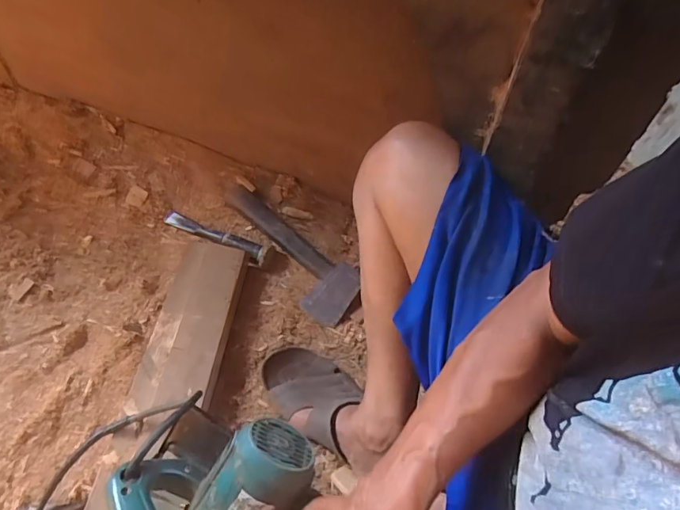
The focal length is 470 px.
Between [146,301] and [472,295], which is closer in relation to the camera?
[472,295]

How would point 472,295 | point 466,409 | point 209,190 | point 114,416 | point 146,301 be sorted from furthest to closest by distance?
point 209,190 > point 146,301 > point 114,416 > point 472,295 > point 466,409

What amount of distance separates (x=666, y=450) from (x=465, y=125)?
45.0 cm

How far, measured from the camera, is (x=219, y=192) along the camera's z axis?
90.4 cm

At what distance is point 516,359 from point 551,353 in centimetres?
2.7

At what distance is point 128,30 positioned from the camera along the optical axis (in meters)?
0.799

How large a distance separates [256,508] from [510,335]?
0.273 meters

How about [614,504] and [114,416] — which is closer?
[614,504]

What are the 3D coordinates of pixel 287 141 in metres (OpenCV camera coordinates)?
(-0.089, -0.192, 0.780)

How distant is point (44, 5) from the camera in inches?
31.56

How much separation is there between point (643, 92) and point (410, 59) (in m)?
0.267

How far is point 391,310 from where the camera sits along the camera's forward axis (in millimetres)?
554

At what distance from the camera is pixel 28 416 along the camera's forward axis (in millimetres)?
641

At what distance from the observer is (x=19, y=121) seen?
3.235ft

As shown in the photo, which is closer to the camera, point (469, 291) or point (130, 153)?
point (469, 291)

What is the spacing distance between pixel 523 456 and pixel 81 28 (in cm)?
95.7

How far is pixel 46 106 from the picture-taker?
0.970 metres

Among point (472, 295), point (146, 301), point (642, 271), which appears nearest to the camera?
point (642, 271)

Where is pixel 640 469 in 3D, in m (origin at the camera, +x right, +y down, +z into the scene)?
(0.182, 0.131, 0.303)

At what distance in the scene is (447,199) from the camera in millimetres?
527

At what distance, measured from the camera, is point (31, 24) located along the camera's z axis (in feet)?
2.772

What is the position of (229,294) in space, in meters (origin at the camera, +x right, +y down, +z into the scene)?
(-0.186, 0.067, 0.766)

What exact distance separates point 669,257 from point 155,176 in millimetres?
864
